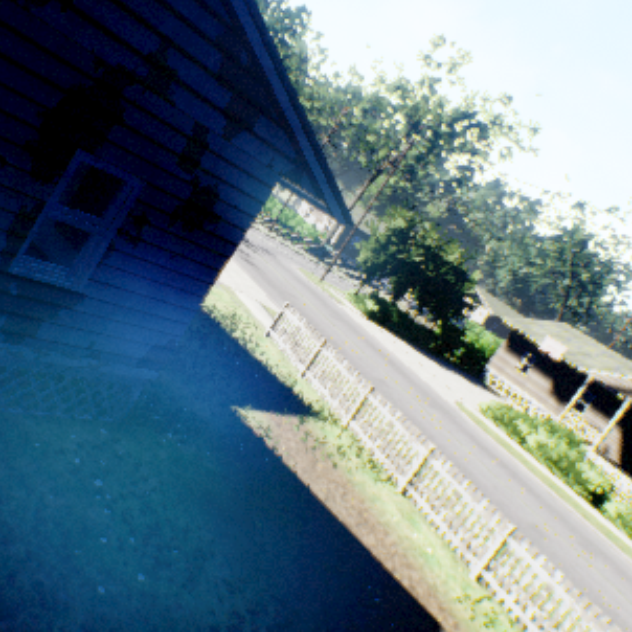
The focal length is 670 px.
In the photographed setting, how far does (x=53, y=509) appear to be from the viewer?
7314mm

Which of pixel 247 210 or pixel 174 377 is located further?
pixel 174 377

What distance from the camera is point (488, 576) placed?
1316cm

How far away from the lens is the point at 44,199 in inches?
276

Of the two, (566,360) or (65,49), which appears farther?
(566,360)

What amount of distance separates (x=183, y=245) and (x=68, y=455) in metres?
3.08

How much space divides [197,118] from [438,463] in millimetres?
9807

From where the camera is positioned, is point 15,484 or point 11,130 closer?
point 11,130

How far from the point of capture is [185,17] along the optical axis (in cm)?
699

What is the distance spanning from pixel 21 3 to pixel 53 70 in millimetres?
693

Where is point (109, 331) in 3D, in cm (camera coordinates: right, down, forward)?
(-279, 19, 877)

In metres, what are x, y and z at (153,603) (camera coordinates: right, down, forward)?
(-1.72, 2.98, 7.03)

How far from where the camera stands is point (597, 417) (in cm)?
4370

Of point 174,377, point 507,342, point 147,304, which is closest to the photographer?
point 147,304

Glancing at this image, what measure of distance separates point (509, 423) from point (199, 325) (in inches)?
771

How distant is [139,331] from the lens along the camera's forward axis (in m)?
9.16

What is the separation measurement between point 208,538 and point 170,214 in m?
4.23

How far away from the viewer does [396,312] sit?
45.4 meters

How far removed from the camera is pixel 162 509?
8693 millimetres

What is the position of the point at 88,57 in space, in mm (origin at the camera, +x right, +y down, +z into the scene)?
(-2315, -2630, 6481)

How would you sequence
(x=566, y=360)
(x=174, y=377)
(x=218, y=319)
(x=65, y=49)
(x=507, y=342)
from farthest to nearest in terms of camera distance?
(x=507, y=342) > (x=566, y=360) > (x=218, y=319) > (x=174, y=377) > (x=65, y=49)

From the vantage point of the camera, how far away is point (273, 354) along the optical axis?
19558 millimetres

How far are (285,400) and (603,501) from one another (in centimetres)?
1894
